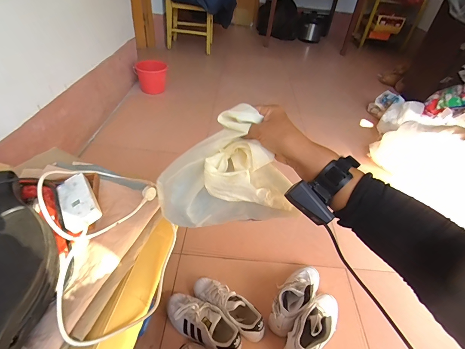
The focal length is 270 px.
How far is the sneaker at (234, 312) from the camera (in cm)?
82.0
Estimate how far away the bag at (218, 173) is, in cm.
45.7
